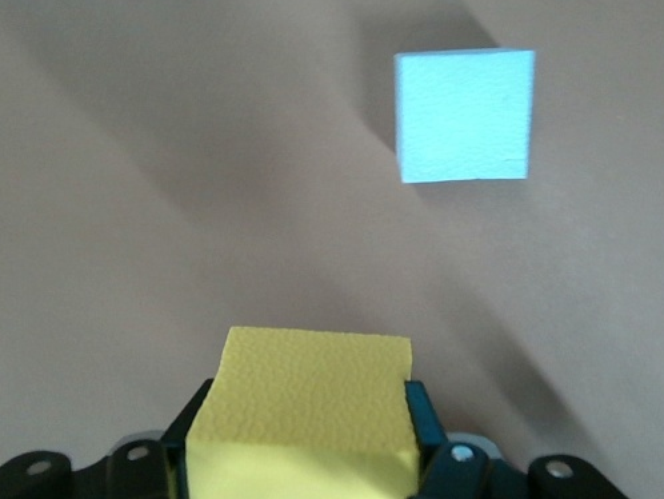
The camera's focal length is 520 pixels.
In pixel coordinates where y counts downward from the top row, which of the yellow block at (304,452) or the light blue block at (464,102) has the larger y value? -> The yellow block.
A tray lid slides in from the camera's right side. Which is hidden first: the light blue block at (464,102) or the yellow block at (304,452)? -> The light blue block.
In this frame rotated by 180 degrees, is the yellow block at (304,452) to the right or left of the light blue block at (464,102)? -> Right.
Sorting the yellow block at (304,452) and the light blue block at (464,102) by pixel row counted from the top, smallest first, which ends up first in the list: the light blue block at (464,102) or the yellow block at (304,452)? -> The light blue block.
